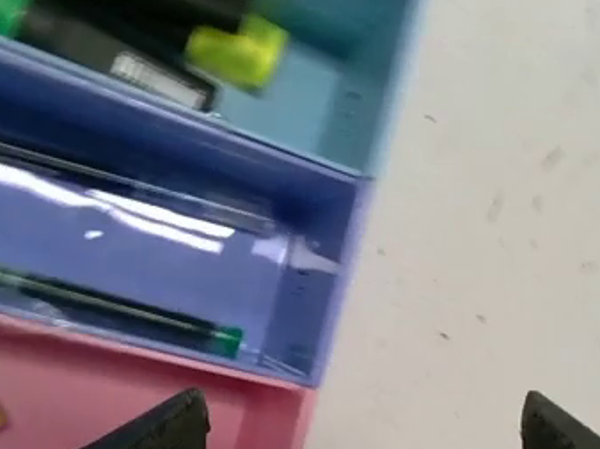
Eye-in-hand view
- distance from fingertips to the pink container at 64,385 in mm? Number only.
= 173
